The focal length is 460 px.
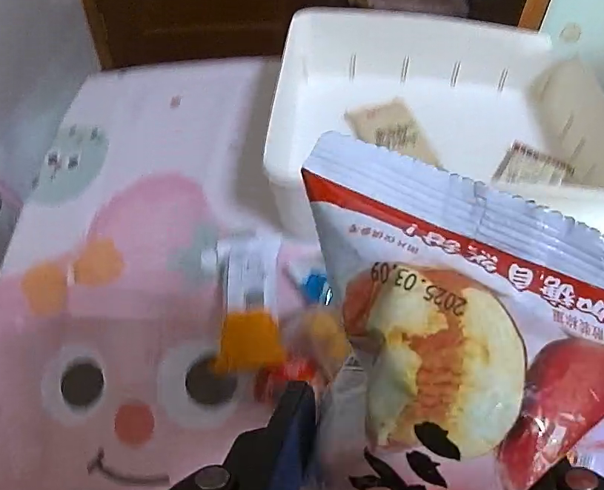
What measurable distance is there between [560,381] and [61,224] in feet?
1.487

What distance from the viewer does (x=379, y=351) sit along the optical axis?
0.263ft

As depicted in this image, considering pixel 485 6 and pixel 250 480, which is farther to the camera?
pixel 485 6

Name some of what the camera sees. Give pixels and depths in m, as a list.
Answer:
- apple-chip bag (466, 338): 0.074 m

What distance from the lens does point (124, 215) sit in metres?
0.415

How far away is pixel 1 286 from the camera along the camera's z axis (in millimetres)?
381

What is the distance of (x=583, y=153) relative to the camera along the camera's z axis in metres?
0.392

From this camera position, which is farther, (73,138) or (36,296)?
(73,138)

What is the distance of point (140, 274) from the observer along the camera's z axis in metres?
0.379

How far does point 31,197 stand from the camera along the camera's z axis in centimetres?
43.8

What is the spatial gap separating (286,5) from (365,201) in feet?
4.885

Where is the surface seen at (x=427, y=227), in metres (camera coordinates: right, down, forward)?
(0.024, -0.004, 0.087)

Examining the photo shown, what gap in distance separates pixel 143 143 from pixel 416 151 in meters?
0.284

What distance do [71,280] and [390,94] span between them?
38.2 cm

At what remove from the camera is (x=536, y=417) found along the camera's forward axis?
0.221ft

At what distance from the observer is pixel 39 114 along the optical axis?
118.1 centimetres

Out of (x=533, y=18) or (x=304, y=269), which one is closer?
(x=304, y=269)

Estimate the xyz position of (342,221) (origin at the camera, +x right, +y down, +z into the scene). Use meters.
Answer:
(0.008, -0.005, 0.094)
